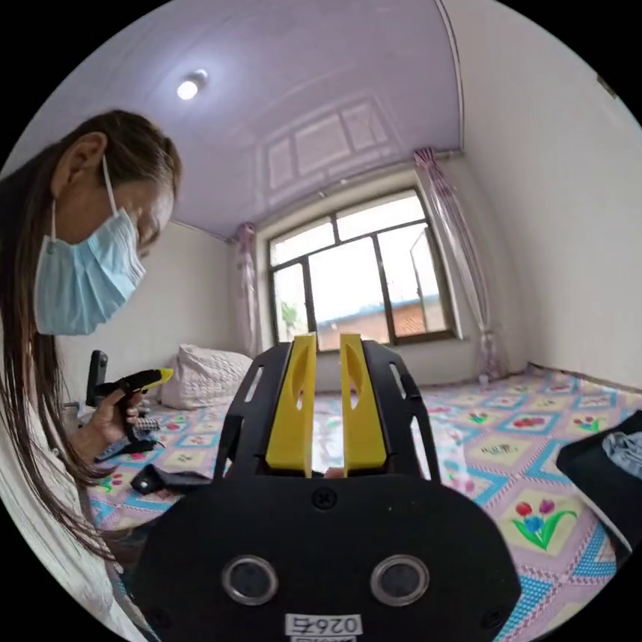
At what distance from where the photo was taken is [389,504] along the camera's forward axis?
0.126ft

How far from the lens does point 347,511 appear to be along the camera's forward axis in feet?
0.125

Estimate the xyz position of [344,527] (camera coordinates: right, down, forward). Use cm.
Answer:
(0.5, 4.8, 3.4)

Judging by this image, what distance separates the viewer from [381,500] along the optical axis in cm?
4.0

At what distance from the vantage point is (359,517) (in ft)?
0.120

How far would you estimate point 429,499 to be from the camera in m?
0.038

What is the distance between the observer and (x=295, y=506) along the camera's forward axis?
0.040m

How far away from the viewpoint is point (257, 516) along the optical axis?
0.121ft

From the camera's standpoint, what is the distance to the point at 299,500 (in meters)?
0.041

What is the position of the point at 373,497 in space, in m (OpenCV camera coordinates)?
(0.013, 0.044, 0.041)

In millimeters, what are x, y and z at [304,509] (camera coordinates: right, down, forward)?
(-5, 46, 39)

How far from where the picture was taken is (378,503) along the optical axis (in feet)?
0.129
